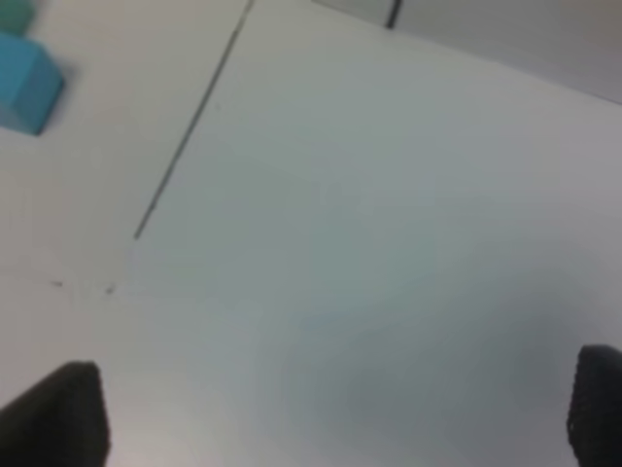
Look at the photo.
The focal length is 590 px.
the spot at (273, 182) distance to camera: 353 millimetres
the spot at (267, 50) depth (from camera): 377 millimetres
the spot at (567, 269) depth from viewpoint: 351 millimetres
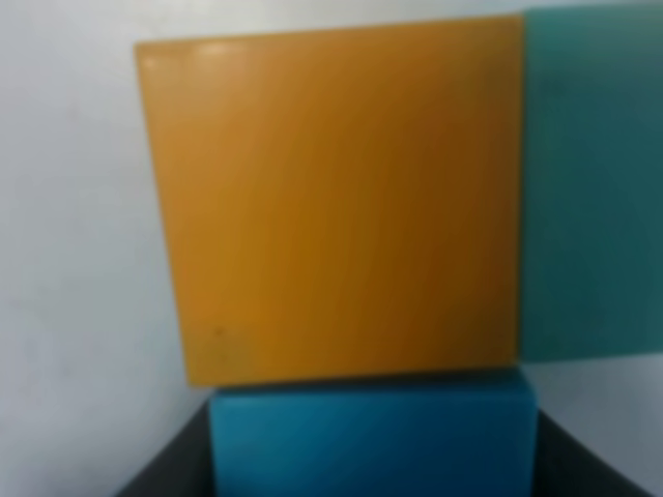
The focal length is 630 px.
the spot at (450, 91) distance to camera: 75 millimetres
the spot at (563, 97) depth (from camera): 76 millimetres
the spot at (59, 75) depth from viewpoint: 97 millimetres
